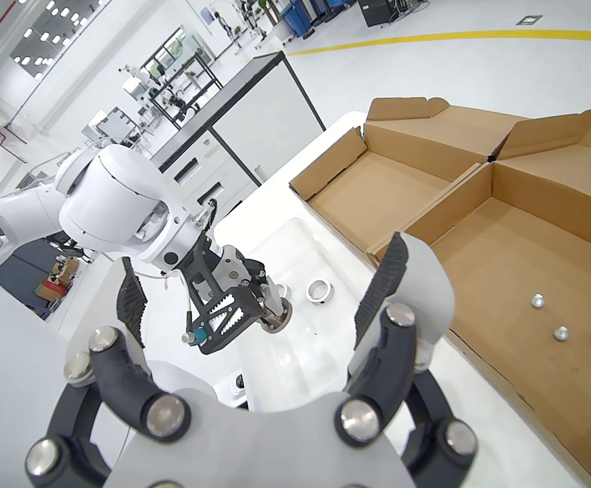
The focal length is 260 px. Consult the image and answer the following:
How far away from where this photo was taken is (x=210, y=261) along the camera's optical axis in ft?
0.959

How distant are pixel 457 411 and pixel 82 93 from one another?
6570 mm

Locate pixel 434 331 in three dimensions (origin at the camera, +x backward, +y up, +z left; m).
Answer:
(-0.083, -0.027, -0.042)

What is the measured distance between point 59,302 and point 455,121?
5241 mm

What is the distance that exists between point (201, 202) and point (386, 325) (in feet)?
3.498

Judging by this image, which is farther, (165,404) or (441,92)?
(441,92)

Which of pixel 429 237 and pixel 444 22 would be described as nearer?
pixel 429 237

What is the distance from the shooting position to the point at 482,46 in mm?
1802

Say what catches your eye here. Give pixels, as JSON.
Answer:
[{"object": "loose metal ring", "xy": [320, 290]}]

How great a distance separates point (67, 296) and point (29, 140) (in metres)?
3.413

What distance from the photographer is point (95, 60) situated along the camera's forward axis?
4.118 m

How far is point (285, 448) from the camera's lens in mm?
53

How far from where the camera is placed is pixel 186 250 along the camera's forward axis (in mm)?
271

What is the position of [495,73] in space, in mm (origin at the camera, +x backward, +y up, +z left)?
(-1593, 1039, -1220)

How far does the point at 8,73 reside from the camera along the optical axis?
3707mm

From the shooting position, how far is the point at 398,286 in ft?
0.276

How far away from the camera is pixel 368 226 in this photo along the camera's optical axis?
0.513 metres

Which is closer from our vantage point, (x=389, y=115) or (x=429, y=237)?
(x=429, y=237)
